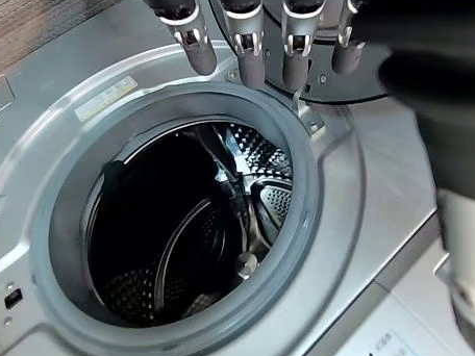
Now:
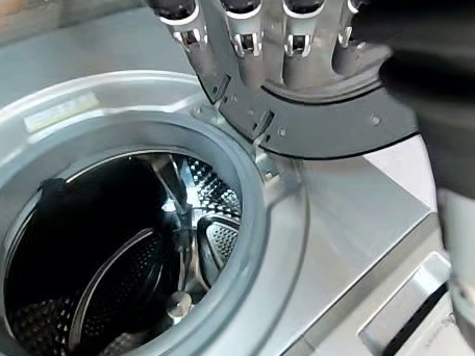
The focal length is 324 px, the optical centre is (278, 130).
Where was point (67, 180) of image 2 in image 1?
[124, 162]
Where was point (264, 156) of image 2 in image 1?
[306, 109]
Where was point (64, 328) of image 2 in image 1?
[148, 295]
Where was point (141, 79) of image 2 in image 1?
[172, 54]
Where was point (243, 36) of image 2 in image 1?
on the gripper
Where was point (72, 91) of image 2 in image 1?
[111, 77]
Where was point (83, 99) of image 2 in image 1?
[123, 82]
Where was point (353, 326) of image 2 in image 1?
[429, 265]
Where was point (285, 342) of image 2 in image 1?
[358, 287]
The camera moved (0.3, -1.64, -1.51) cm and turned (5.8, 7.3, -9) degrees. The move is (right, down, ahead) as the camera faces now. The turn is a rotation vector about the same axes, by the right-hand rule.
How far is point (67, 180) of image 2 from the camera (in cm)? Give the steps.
In image 1: (124, 162)
Lens distortion: small
Without the rotation = (124, 162) rotated by (-5.8, -7.3, 9) degrees = (61, 169)
Shift in y = 169 - 180 = -11 px
Pixels from centre = 169 - 130 = 39 px
Depth = (focal length * move down - pixels from centre * move ahead) / shift = (324 * (-1.64) - 39 * (-1.51)) / (-11) = (-531.36 - (-58.89)) / (-11) = -472.47 / (-11) = 43.0 cm
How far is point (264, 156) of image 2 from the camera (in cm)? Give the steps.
In image 1: (306, 109)
Lens distortion: small
Without the rotation = (306, 109) rotated by (-5.8, -7.3, 9) degrees = (265, 143)
Shift in y = 143 - 156 = -13 px
Pixels from centre = 143 - 130 = 13 px
Depth = (focal length * move down - pixels from centre * move ahead) / shift = (324 * (-1.64) - 13 * (-1.51)) / (-13) = (-531.36 - (-19.63)) / (-13) = -511.73 / (-13) = 39.4 cm
